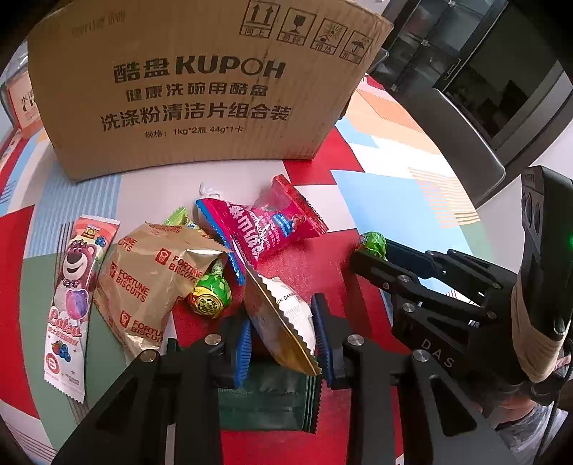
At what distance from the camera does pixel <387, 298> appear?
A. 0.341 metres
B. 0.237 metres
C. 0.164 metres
C. 0.164 metres
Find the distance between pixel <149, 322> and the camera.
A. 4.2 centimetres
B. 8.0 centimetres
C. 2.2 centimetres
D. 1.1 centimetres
B. 8.0 centimetres
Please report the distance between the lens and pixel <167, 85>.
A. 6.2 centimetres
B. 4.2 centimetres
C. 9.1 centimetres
C. 9.1 centimetres
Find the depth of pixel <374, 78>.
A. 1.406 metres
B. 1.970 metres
A. 1.406 metres
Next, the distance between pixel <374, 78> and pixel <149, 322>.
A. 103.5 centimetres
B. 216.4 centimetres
B. 216.4 centimetres
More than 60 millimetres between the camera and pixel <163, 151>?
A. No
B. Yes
B. Yes
